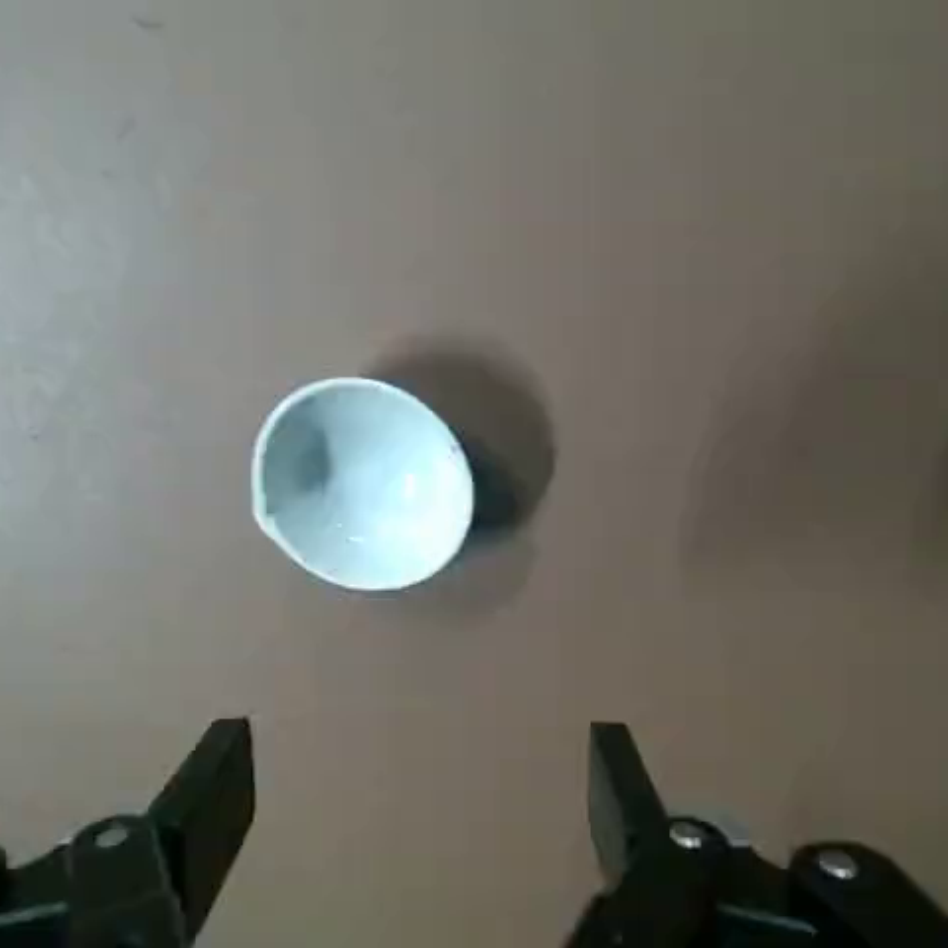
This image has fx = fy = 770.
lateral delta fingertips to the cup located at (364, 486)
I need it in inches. 1 in to the left
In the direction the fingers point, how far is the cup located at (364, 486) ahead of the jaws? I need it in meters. 0.09 m
